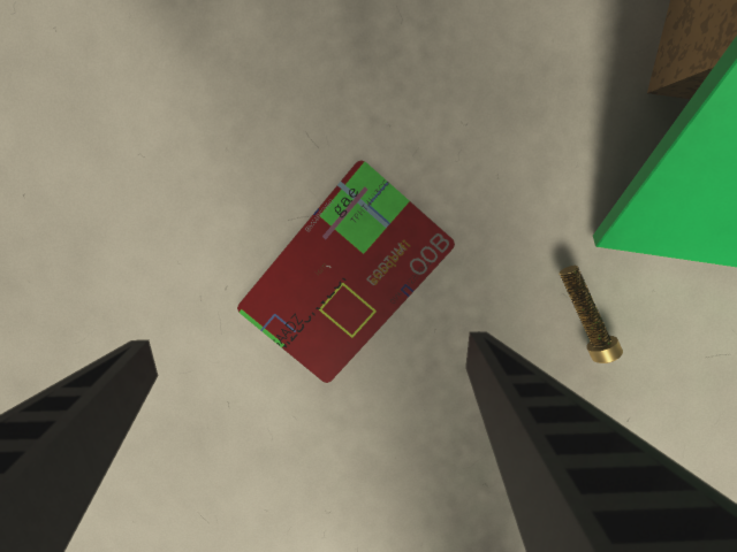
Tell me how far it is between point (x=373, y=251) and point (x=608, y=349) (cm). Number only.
10.3

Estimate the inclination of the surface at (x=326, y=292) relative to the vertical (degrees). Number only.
90

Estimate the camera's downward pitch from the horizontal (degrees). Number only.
79

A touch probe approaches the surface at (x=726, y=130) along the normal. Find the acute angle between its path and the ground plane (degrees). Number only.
48

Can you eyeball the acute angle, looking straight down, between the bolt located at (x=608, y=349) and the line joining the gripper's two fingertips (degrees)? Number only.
63

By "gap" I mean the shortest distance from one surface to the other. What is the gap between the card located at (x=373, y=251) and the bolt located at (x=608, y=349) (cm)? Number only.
4.4

